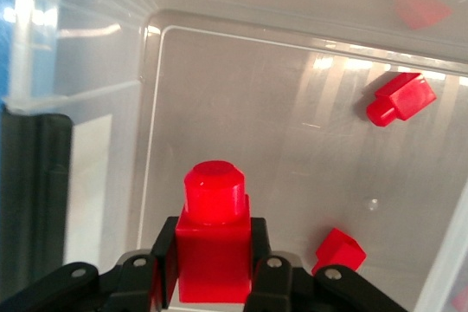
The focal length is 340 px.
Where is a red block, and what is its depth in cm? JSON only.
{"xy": [213, 239], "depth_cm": 13.7}
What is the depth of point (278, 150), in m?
0.35
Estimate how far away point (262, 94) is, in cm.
33.8
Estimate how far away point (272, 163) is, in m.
0.35
